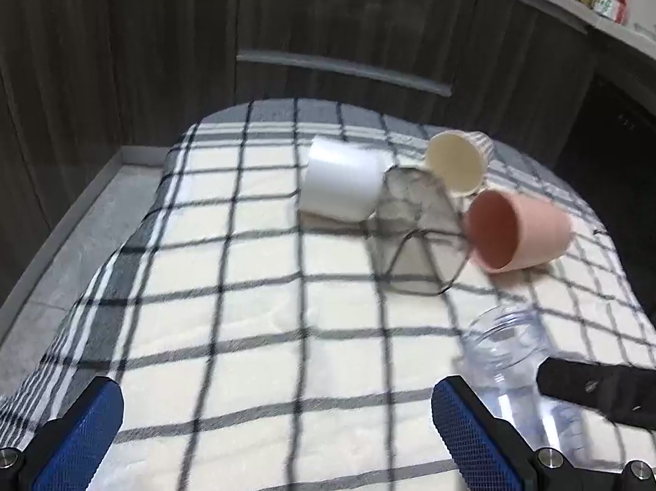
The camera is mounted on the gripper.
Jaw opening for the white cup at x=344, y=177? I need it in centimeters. It measures about 6 centimeters.
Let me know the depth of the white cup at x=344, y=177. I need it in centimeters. Approximately 29 centimeters.
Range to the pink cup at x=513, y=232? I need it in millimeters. Roughly 275 millimeters from the viewpoint.
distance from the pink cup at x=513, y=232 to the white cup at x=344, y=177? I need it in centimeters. I'd say 16 centimeters.
